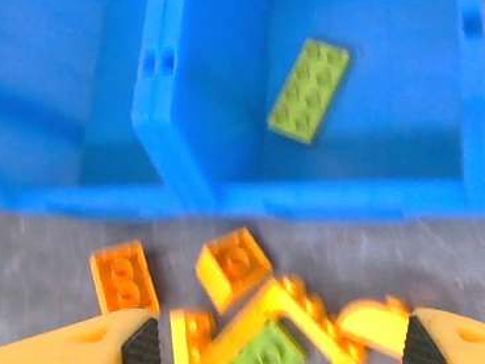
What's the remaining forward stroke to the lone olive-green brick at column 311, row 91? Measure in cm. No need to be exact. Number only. 24
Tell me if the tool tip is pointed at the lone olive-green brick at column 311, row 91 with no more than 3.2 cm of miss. no
